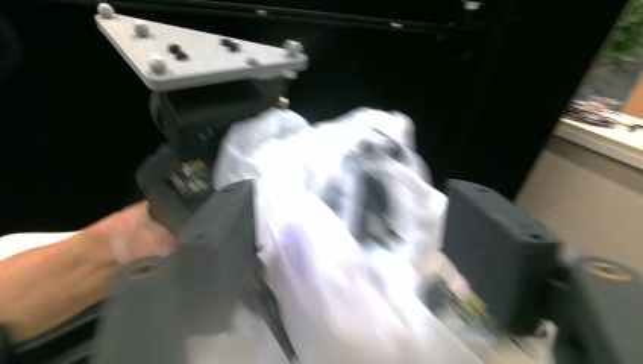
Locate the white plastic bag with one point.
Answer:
[341, 251]

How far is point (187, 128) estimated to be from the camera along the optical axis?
123 millimetres

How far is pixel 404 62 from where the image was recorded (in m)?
1.431

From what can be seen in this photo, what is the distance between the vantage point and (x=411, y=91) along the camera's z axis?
59.95 inches

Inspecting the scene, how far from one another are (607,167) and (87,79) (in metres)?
1.926

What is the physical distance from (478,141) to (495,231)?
1.723m

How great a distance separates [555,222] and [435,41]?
102.8cm

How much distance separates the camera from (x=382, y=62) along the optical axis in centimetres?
138.8

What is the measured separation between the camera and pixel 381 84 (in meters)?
1.439

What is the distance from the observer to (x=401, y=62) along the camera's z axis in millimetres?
1424

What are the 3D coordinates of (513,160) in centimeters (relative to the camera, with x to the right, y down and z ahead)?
(87.7, -9.8, 149.5)

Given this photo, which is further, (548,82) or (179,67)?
(548,82)

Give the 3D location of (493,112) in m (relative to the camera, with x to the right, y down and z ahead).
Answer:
(0.806, -0.321, 1.533)

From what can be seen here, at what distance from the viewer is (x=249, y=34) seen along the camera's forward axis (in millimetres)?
1125

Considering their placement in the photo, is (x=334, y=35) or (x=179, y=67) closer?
(x=179, y=67)

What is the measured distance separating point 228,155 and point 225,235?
0.075 metres

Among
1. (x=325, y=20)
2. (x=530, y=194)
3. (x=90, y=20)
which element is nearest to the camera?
(x=90, y=20)

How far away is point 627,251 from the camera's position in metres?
1.328
